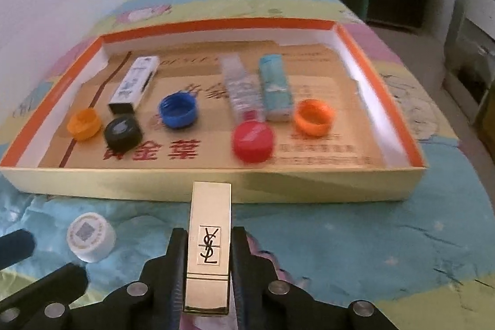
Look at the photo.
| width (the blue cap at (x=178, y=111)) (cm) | 3 |
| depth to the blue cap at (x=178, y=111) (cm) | 21 |
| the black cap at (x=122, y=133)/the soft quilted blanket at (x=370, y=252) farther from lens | black cap |
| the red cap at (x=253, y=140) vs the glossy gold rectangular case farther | red cap |
